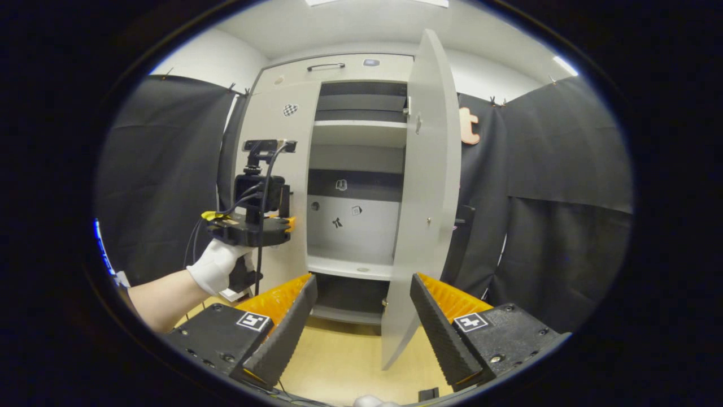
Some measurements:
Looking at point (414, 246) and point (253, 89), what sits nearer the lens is point (414, 246).
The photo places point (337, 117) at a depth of 68 centimeters.
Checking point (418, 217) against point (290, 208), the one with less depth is point (418, 217).
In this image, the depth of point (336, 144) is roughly 68 centimeters.
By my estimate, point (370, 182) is 75 centimeters from the camera.
